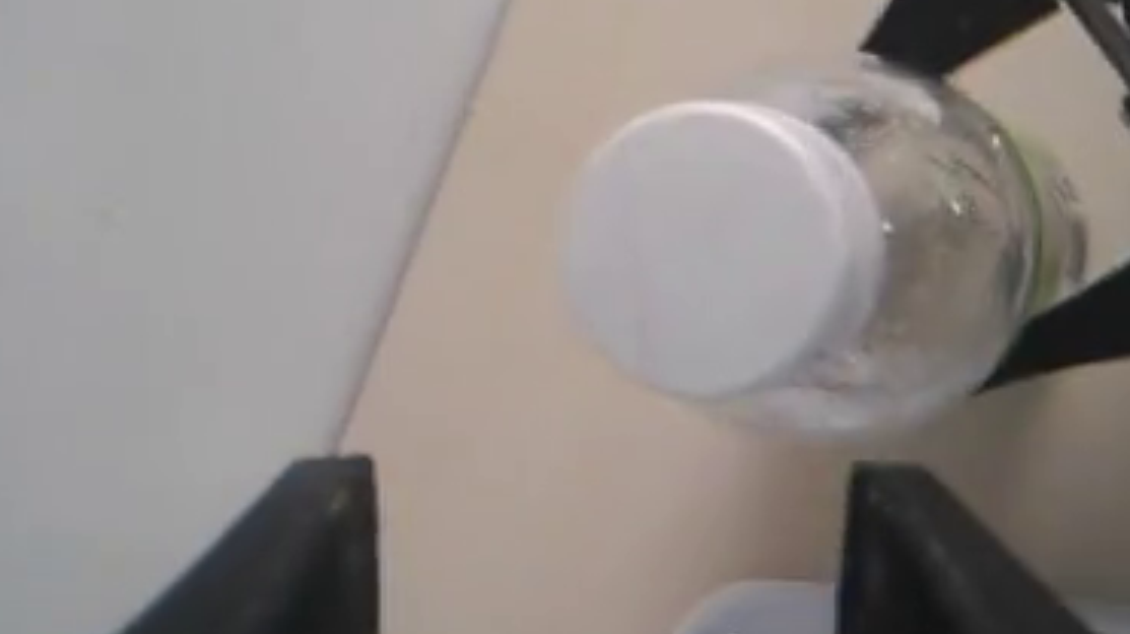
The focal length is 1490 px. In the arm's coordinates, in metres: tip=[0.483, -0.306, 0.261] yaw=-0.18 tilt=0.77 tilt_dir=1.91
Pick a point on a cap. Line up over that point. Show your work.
Cap: pixel (720, 251)
Spot straight below the gripper: (1114, 614)
Error right in the image ~ -0.014 m
Error up in the image ~ 0.040 m
Image right, in the arm's axes = (cos(yaw), sin(yaw)) = (cos(-0.18), sin(-0.18)) = (0.984, -0.179)
Image up, in the arm's axes = (-sin(yaw), cos(yaw)) = (0.179, 0.984)
Move = error right * image right + error up * image up = -0.014 * (0.984, -0.179) + 0.040 * (0.179, 0.984) = (-0.007, 0.042) m
New position = tip + move = (0.483, -0.306) + (-0.007, 0.042) = (0.476, -0.264) m
Length of the move = sqrt((-0.007)**2 + 0.042**2) = 0.043 m
Lined up already (within 0.02 m)? 0.043 >= 0.02, so no
